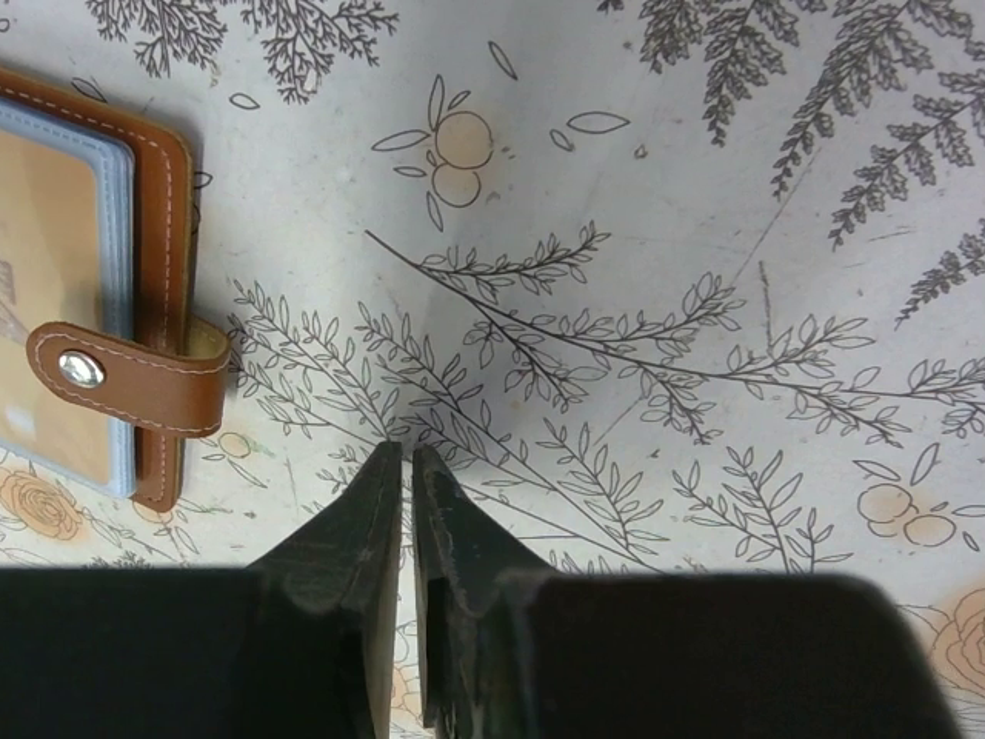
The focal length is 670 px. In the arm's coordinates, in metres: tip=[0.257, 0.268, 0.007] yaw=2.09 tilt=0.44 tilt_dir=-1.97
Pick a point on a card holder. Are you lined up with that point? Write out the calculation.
Card holder: pixel (151, 357)
Spot straight below the gripper: (410, 450)
Offset right in the image ≈ -0.047 m
Offset up in the image ≈ 0.028 m
Image right, in the arm's axes = (cos(yaw), sin(yaw)) = (cos(2.09), sin(2.09)) = (-0.496, 0.868)
Image up, in the arm's axes = (-sin(yaw), cos(yaw)) = (-0.868, -0.496)
Move = offset right × image right + offset up × image up = -0.047 × (-0.496, 0.868) + 0.028 × (-0.868, -0.496) = (-0.001, -0.055) m
Goal = tip + move = (0.257, 0.268) + (-0.001, -0.055) = (0.256, 0.213) m
Distance to move = √((-0.001)² + (-0.055)²) = 0.055 m
Lined up (within 0.02 m)? 0.055 ≥ 0.02, so no
